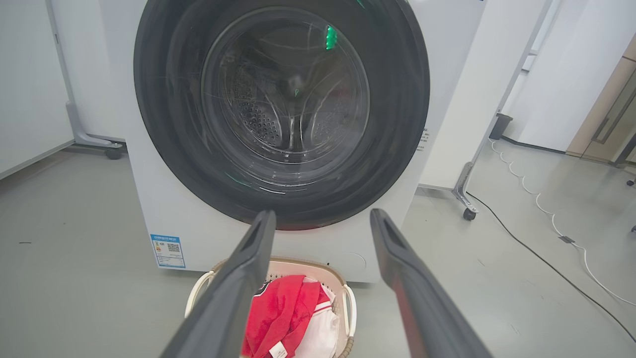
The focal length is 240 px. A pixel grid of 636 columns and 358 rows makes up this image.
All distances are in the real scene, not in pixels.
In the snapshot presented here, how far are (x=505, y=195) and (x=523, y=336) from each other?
976mm

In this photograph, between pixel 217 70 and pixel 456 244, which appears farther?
pixel 456 244

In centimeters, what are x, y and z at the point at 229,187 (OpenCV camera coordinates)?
(-16.5, 2.3, 45.3)

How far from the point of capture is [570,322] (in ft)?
2.137

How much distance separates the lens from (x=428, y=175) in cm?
114.1

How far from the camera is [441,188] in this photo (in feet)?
3.880

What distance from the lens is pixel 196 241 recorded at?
21.18 inches

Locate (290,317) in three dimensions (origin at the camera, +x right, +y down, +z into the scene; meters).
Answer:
(-0.048, 0.252, 0.428)

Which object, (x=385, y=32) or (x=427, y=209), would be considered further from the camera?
(x=427, y=209)

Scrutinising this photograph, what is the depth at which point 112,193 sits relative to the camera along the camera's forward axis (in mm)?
839

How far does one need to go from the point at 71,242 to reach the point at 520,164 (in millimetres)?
2711

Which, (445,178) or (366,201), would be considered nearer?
(366,201)

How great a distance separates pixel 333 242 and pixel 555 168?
99.12 inches

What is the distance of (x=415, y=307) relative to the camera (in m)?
0.064

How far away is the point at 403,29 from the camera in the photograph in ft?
1.095

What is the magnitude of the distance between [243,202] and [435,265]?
0.648 metres

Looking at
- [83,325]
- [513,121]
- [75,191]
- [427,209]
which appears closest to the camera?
[83,325]

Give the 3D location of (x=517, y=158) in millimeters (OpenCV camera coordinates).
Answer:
(1779, -157, 2120)

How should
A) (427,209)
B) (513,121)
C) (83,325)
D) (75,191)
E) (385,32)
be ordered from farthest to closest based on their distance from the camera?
1. (513,121)
2. (427,209)
3. (75,191)
4. (83,325)
5. (385,32)

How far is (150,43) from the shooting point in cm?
34.1

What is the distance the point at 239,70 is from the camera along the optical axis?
1.348 ft

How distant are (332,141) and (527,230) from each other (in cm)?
113.1

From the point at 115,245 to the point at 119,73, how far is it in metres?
0.504
